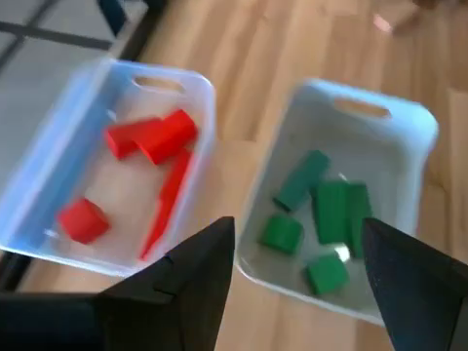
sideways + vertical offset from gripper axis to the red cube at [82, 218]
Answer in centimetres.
left 19.2, down 8.1

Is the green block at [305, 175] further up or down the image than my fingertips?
up

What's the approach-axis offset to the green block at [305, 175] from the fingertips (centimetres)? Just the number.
21.8

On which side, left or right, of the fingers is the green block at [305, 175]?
right

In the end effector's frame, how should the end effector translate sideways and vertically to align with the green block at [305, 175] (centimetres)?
right 2.2, down 5.6

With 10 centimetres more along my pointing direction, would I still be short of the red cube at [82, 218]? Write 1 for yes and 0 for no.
1

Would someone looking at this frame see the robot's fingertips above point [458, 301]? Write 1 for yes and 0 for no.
1

